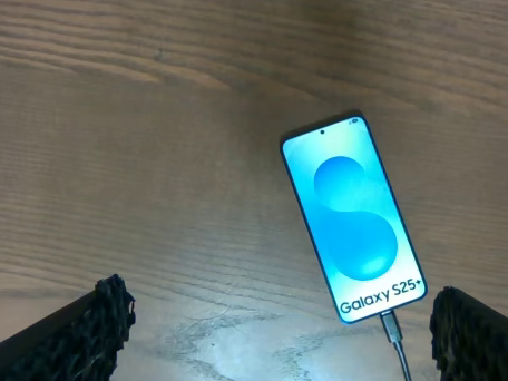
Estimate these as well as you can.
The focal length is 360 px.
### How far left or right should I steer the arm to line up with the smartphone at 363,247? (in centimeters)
6.6 cm right.

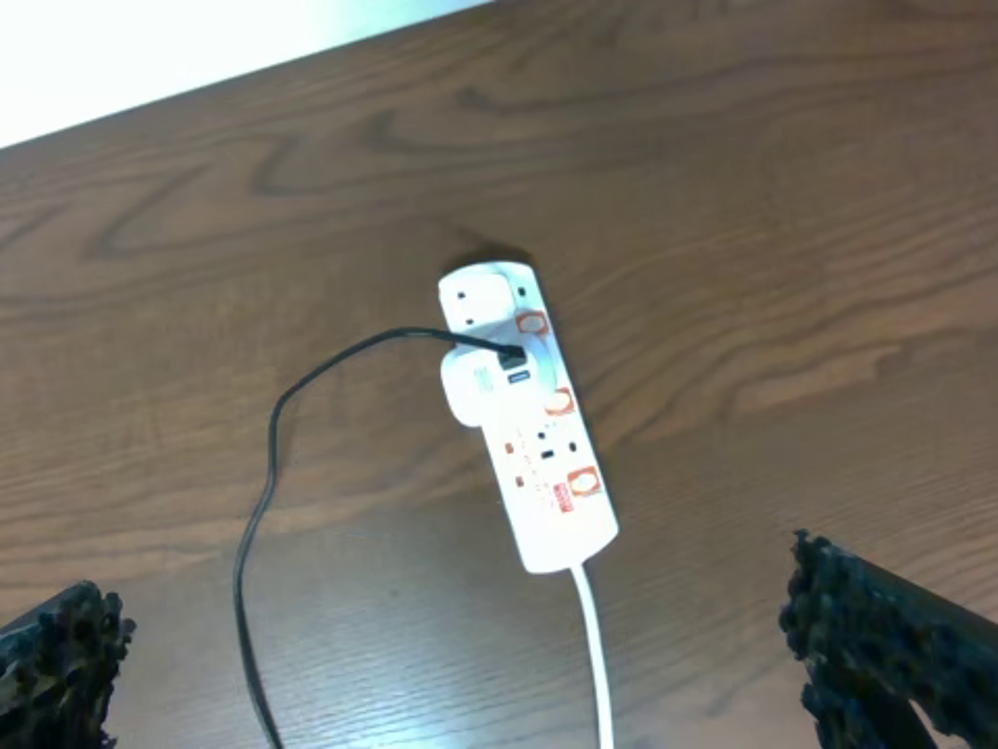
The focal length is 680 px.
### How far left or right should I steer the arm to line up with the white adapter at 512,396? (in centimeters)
5.1 cm right.

